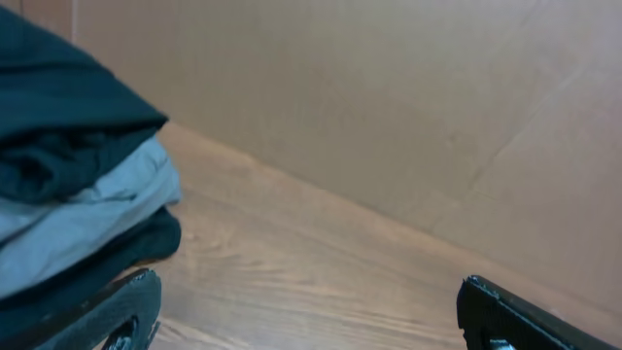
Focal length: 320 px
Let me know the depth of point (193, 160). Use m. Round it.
0.56 meters
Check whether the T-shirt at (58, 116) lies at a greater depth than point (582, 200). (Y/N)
N
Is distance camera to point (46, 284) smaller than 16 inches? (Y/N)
Y
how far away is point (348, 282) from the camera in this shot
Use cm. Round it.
49 centimeters
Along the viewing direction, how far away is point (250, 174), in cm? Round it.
61 centimeters
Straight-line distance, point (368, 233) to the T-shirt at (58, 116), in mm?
510 millimeters
